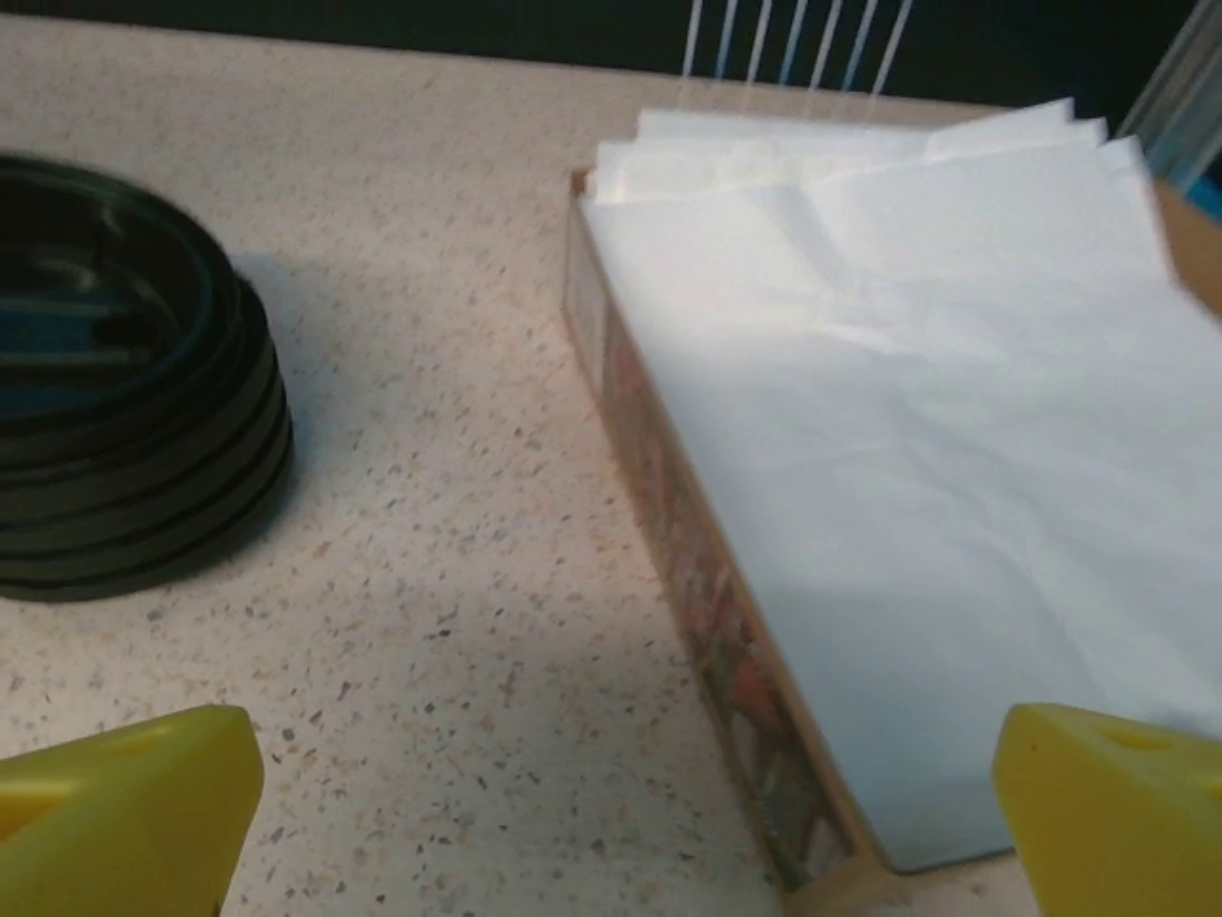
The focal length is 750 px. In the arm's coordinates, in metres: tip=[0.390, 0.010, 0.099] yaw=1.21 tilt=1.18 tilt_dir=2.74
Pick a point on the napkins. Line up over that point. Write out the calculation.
Napkins: at (919, 478)
Spot straight below the gripper: (582, 899)
Offset right in the image: about 0.087 m
Offset up in the image: about 0.097 m
Image right, in the arm's axes = (cos(yaw), sin(yaw)) = (cos(1.21), sin(1.21)) = (0.353, 0.936)
Image up, in the arm's axes = (-sin(yaw), cos(yaw)) = (-0.936, 0.353)
Move = offset right * image right + offset up * image up = 0.087 * (0.353, 0.936) + 0.097 * (-0.936, 0.353) = (-0.060, 0.116) m
Goal = tip + move = (0.390, 0.010) + (-0.060, 0.116) = (0.330, 0.126) m
Length of the move = sqrt((-0.060)^2 + 0.116^2) = 0.131 m
Lined up already (within 0.02 m)? 0.131 >= 0.02, so no
